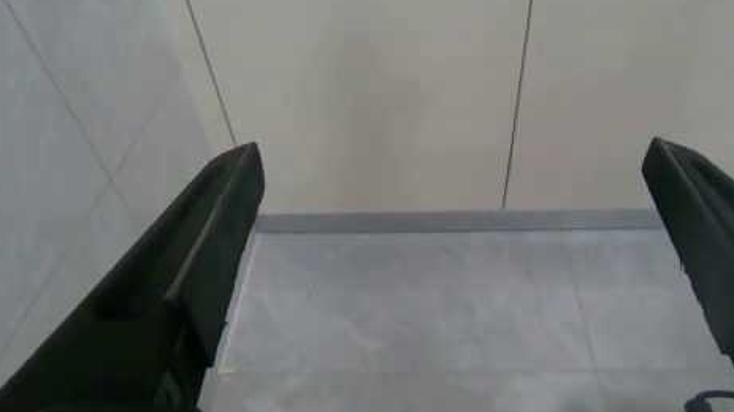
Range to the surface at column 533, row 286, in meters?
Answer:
0.868 m
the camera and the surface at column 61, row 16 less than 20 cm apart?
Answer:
Nope
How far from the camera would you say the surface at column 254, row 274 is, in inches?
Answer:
36.5 in
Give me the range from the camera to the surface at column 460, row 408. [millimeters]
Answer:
744 mm
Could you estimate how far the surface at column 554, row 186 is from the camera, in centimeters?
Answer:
79.8 cm
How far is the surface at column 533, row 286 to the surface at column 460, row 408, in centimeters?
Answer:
24.7 cm
